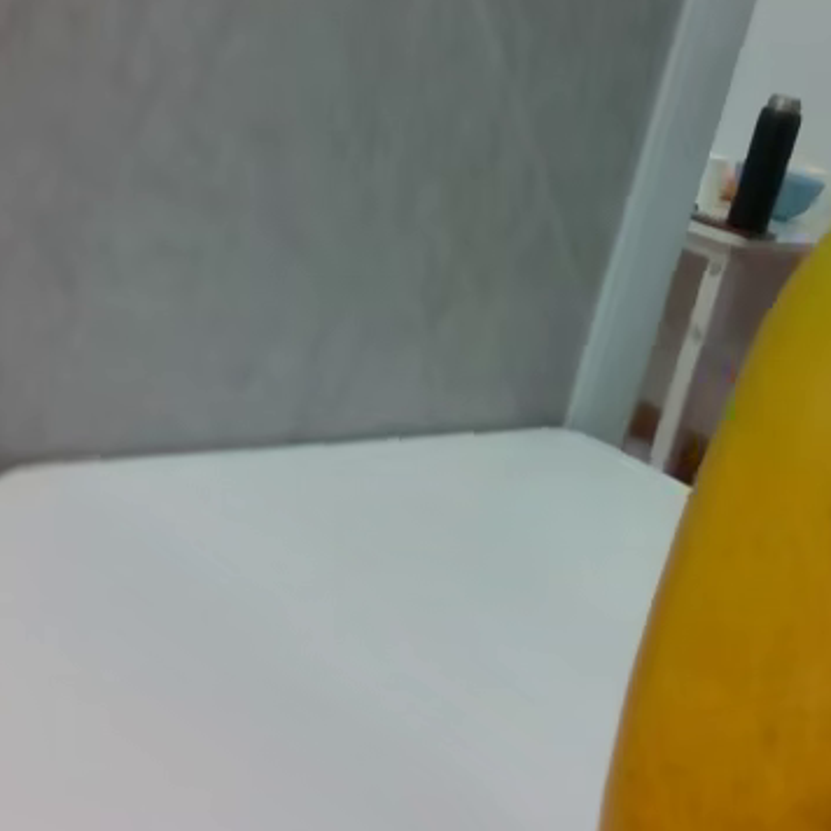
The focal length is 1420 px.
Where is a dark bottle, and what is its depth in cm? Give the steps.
Location: (776, 134)
Edge pixels: (743, 233), (788, 97)
Apparent span = √((788 − 743)² + (233 − 97)²) = 143 px
Real span ≈ 23.4 cm
Distance from the camera = focal length × real span / apparent span = 1420 × 23.4 / 143 = 232.4 cm
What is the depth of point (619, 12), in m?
0.83
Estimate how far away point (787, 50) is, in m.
2.69
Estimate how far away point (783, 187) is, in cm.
250.9
